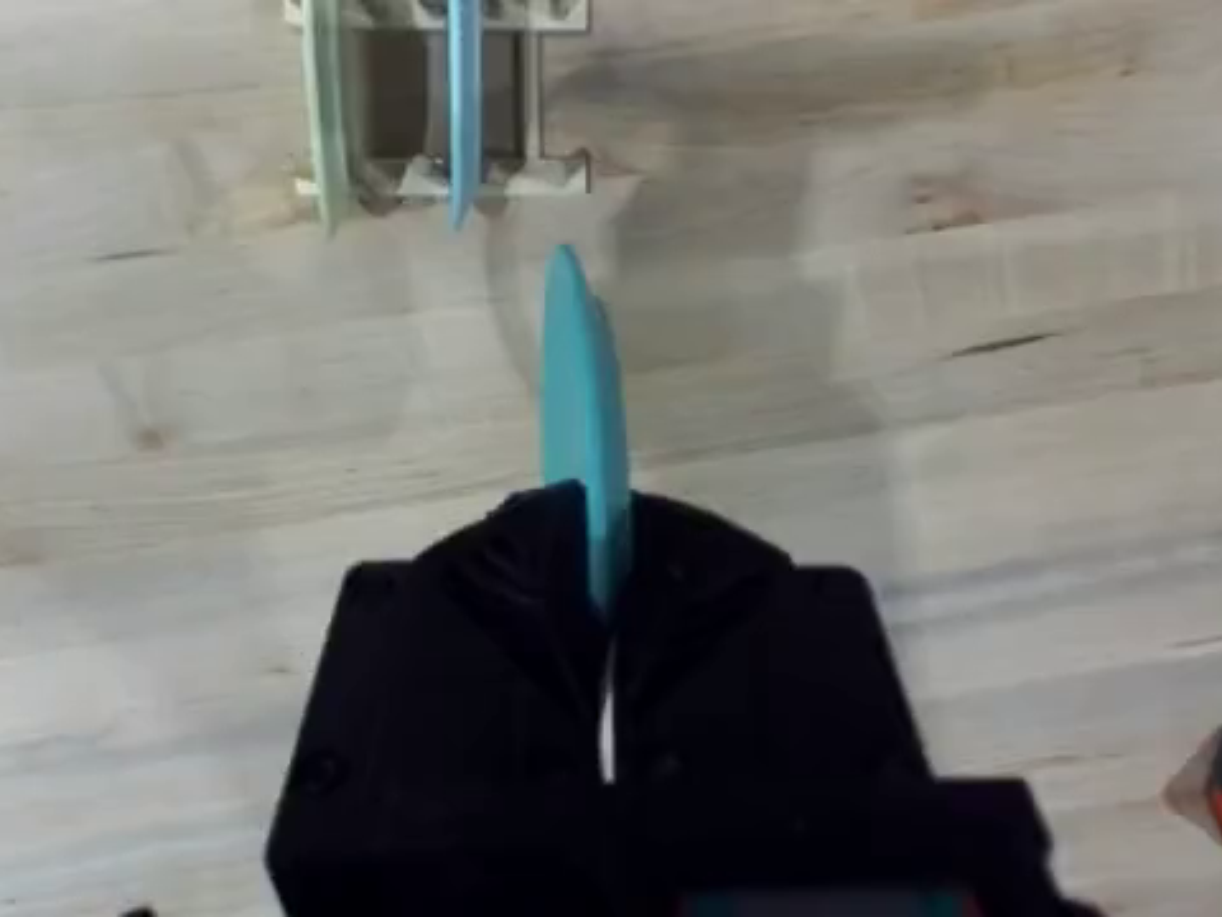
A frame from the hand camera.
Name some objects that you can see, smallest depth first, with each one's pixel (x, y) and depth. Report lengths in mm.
1. light green plate: [322, 67], 297 mm
2. blue plate: [467, 62], 300 mm

